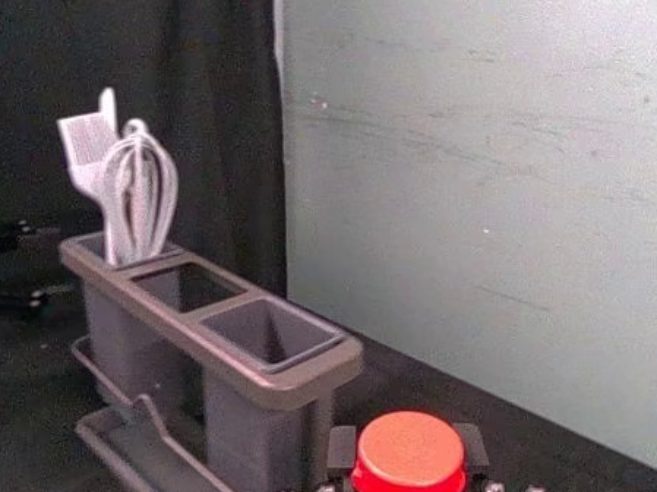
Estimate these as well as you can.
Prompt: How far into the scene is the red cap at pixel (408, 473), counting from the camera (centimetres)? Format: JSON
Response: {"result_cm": 13.3}

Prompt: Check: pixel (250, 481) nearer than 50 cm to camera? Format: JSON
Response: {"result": true}

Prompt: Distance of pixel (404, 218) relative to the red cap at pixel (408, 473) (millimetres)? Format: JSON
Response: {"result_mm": 794}

